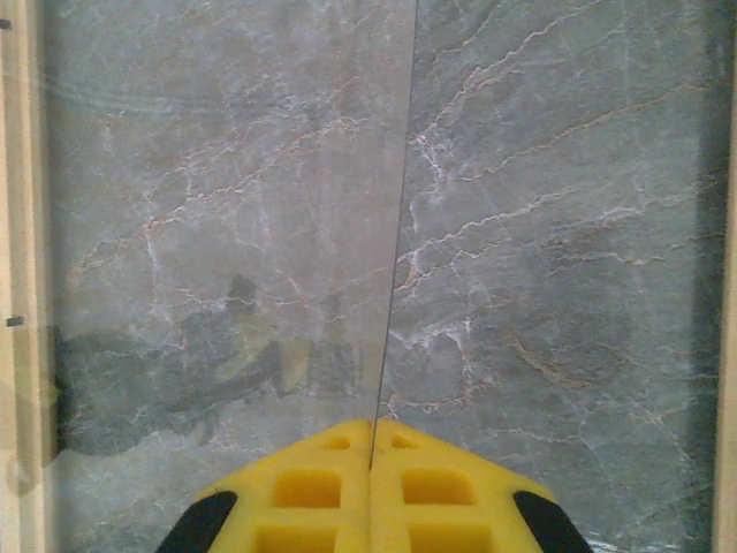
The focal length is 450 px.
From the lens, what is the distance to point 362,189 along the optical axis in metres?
0.179

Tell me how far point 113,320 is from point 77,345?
0.106 ft

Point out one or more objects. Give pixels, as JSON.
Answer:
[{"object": "clear pane", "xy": [357, 230]}]

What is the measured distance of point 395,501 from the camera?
2.46 inches

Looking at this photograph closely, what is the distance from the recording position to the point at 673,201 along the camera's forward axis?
14.0cm

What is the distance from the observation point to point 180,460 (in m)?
0.223

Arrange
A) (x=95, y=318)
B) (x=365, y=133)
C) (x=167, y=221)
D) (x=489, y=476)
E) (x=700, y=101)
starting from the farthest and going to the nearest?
(x=95, y=318) → (x=167, y=221) → (x=365, y=133) → (x=700, y=101) → (x=489, y=476)

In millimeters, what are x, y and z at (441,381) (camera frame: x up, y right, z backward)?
(-42, 26, -171)

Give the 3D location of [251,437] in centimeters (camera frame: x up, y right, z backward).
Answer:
(-7.5, -5.6, -20.6)

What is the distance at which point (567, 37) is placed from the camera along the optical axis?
14.9 cm

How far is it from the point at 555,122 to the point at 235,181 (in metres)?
0.134

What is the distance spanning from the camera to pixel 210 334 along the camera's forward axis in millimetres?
212

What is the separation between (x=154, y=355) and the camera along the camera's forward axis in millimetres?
226

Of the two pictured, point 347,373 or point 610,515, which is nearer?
point 610,515

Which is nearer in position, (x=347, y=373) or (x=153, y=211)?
(x=347, y=373)

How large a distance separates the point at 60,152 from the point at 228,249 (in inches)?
4.95

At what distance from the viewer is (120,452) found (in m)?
0.238

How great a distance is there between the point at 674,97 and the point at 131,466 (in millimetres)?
288
